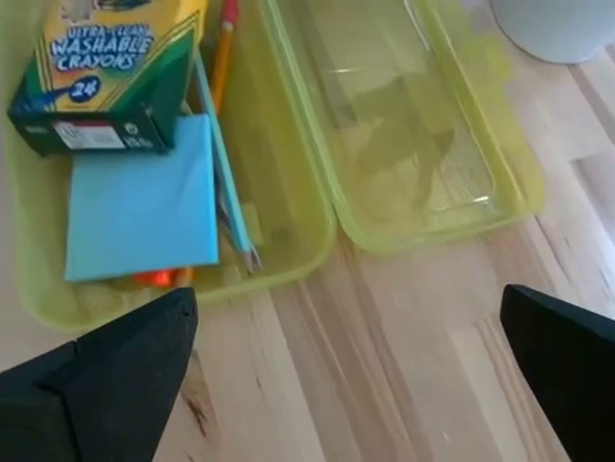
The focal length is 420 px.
Operator: Can you tell if the pencil at [224, 51] is closer to the camera than the light-blue notepad at [141, 212]? Format: JSON
Robot: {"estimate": false}
Operator: What's the as-the-crow-flies distance from the pencil at [224, 51] to the point at [490, 221], in cm? Format: JSON
Robot: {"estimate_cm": 19.6}
Operator: What's the depth of the point at [77, 81] in this frame, in cm? Format: JSON
Robot: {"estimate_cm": 19.1}
Operator: In this image, is the point at [490, 221] over 30 centimetres away from the camera? Format: JSON
Robot: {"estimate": false}
